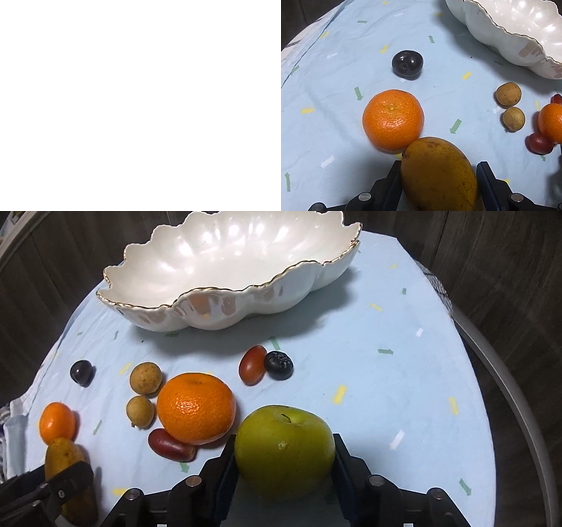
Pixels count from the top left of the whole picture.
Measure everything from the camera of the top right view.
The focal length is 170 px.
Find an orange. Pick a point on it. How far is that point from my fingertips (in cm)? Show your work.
Where the fingertips would meet: pixel (440, 165), depth ~ 13.1 cm
Orange: pixel (393, 121), depth ~ 10.4 cm
Ahead = object depth - fingertip depth = 10.4 - 13.1 = -2.7 cm
Right of the fingertips ~ -3.0 cm
Down from the fingertips ~ -3.5 cm
Distance = sqrt(ahead**2 + right**2 + down**2) = sqrt((-2.7)**2 + (-3.0)**2 + (-3.5)**2) = 5.3 cm
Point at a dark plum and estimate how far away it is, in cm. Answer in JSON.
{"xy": [406, 63], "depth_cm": 14.6}
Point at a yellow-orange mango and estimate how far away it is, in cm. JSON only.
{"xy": [440, 183], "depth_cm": 9.1}
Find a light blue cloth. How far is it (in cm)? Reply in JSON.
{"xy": [332, 88], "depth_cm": 13.9}
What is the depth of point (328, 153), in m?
0.115
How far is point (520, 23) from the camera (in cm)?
26.4
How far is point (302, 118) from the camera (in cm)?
12.0
